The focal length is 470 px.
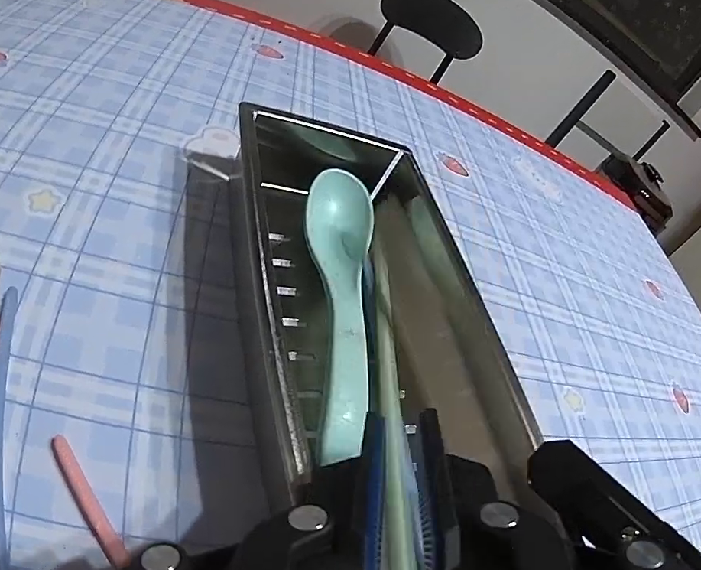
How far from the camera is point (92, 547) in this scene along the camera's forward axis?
0.339 feet

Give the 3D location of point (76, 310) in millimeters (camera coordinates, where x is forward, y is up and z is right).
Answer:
(149, -8, -99)

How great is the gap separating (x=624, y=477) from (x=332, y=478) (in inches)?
8.48

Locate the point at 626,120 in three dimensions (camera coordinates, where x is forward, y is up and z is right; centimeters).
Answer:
(131.2, 56.8, 90.3)

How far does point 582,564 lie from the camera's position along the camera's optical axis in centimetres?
6.2

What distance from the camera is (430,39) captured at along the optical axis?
0.939 meters

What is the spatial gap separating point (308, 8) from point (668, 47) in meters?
1.238

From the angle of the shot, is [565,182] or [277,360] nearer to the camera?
[277,360]

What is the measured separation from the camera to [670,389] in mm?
309

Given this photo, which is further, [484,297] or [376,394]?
[484,297]

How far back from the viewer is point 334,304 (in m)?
0.180

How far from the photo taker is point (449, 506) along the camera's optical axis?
0.078 meters

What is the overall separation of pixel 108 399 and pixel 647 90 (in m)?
1.646

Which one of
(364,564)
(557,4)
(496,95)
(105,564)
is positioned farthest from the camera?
(496,95)

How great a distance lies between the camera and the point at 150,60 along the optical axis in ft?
0.897

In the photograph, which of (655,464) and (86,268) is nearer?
(86,268)

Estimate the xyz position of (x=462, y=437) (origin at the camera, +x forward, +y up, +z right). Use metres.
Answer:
(0.172, -0.059, 0.043)

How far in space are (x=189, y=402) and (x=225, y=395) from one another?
1.3cm

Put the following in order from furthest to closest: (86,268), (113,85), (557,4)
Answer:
(557,4)
(113,85)
(86,268)

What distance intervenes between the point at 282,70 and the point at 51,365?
28.9 centimetres

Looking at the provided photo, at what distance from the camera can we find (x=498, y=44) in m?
1.131

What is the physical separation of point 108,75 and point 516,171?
365 mm

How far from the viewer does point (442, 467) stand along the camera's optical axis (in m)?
0.091
